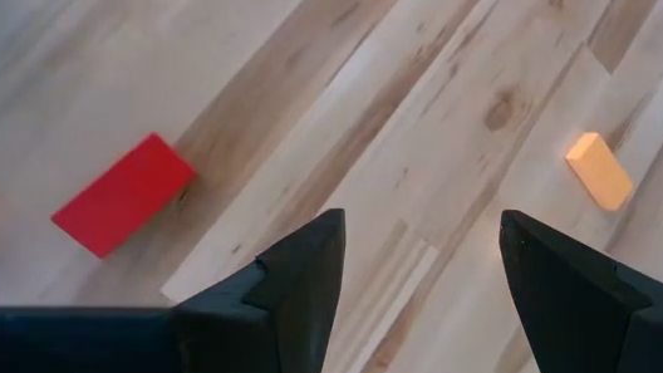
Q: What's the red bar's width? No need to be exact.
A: 31 millimetres
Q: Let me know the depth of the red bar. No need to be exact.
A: 199 millimetres
